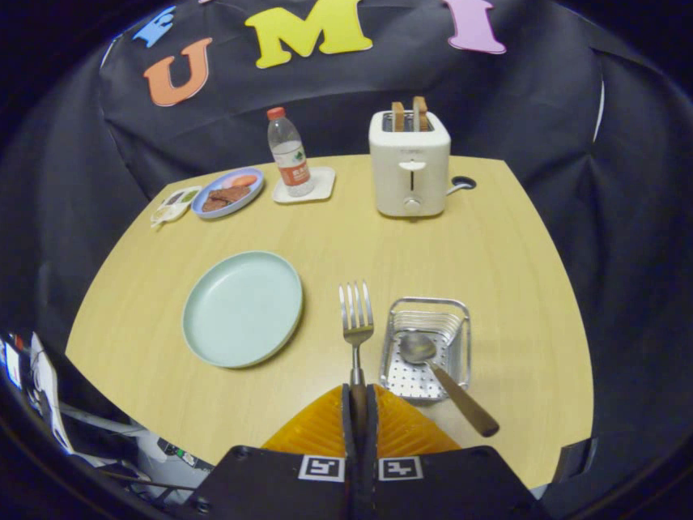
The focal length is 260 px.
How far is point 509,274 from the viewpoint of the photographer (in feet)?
1.086

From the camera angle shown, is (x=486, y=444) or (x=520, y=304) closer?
(x=486, y=444)

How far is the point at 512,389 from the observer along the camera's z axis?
0.217 meters

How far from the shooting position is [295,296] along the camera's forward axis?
0.353 meters

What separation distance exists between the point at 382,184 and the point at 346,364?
1.008 feet

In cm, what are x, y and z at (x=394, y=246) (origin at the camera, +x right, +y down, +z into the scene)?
(7.6, -2.5, 41.0)

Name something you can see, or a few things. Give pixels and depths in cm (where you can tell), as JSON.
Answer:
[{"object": "tabletop", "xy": [487, 236], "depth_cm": 39.2}, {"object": "holder", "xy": [410, 381], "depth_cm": 24.7}, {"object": "fork", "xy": [355, 321]}, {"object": "plate", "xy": [242, 308], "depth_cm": 36.9}]

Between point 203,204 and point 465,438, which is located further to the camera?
point 203,204

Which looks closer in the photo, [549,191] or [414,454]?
[414,454]

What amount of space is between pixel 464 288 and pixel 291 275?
0.247 metres

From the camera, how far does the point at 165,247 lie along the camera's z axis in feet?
1.769

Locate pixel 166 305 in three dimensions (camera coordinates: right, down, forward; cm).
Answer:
(-35.0, 9.3, 40.8)

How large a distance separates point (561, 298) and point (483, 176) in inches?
14.77

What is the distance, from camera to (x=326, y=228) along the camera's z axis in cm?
46.8

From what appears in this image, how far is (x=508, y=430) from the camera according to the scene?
0.181 metres

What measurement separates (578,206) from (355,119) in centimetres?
78.5

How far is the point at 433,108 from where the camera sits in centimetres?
58.8

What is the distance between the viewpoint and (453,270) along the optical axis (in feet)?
1.169
